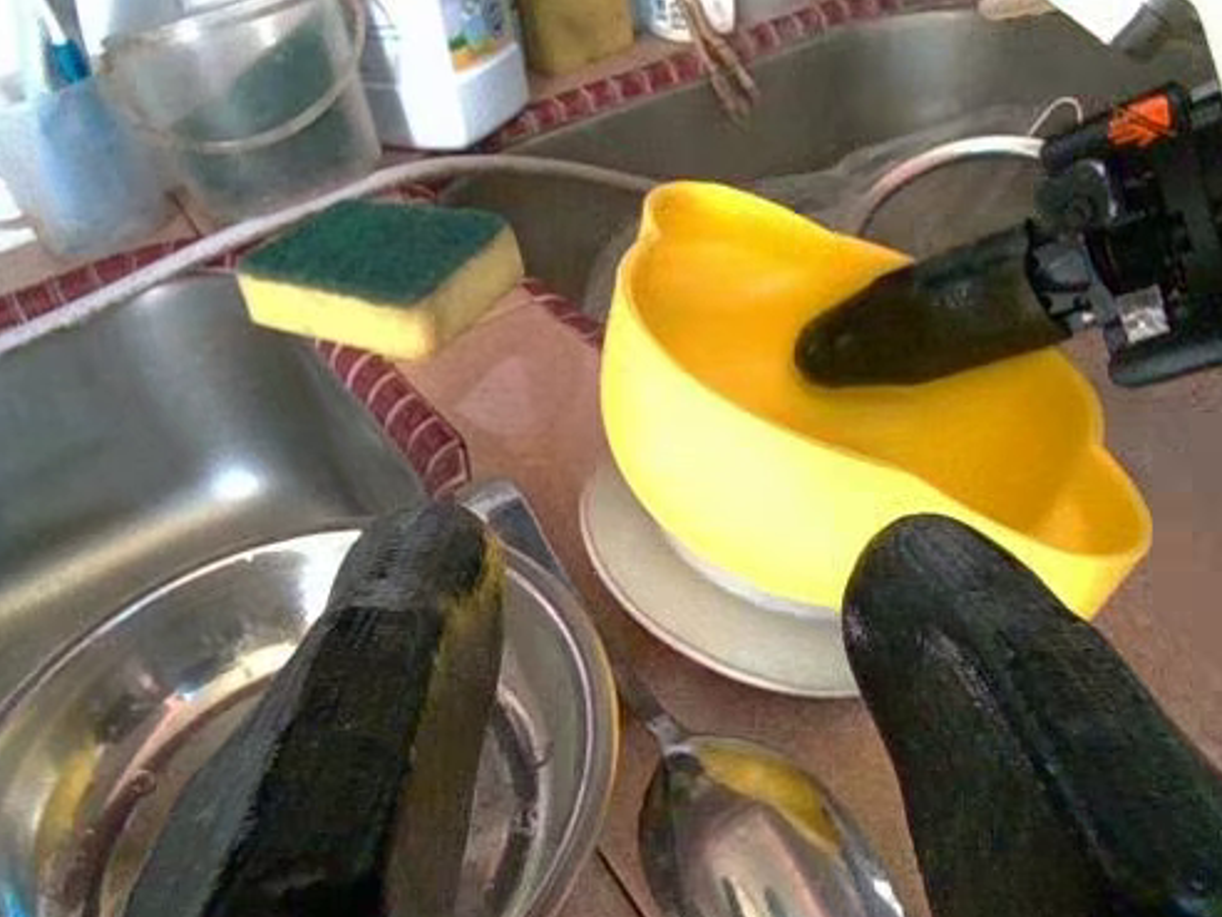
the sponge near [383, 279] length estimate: 11.1 cm
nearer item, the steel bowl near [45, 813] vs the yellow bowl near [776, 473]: the yellow bowl
